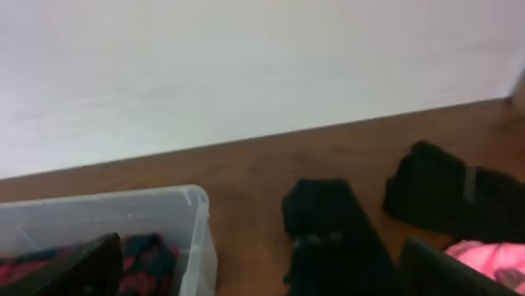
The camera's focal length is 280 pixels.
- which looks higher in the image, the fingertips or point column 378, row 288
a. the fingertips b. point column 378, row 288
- a. the fingertips
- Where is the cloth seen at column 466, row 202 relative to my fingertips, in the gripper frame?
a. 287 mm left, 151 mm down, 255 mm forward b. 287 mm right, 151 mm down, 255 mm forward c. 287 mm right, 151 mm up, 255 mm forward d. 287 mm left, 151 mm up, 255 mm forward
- b. 287 mm right, 151 mm down, 255 mm forward
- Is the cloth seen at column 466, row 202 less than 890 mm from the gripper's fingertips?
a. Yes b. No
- a. Yes
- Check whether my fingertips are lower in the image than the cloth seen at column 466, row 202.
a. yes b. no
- a. yes
